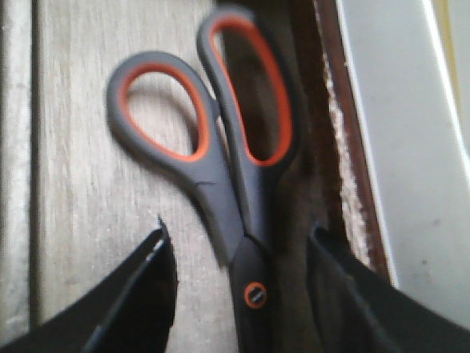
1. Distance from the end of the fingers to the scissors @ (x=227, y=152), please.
0.059 meters.
